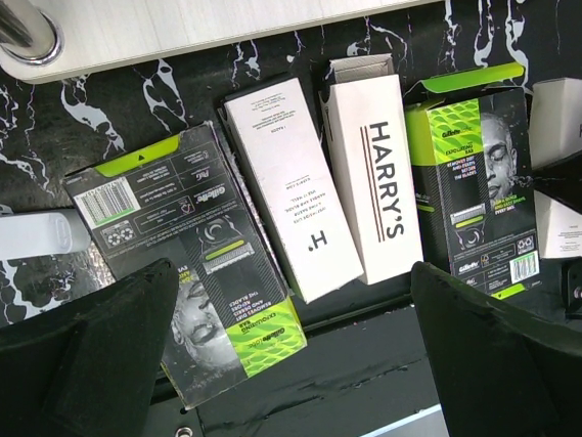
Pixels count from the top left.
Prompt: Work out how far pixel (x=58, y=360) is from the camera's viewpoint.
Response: 7.5 cm

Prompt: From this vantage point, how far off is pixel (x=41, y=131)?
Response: 28.0 cm

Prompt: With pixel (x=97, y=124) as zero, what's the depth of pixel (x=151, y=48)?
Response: -5.6 cm

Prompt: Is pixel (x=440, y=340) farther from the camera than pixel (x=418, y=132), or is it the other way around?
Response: pixel (x=418, y=132)

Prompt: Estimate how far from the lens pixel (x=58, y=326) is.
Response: 8.2 cm

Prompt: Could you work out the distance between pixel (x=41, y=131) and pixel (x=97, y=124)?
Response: 3.7 cm

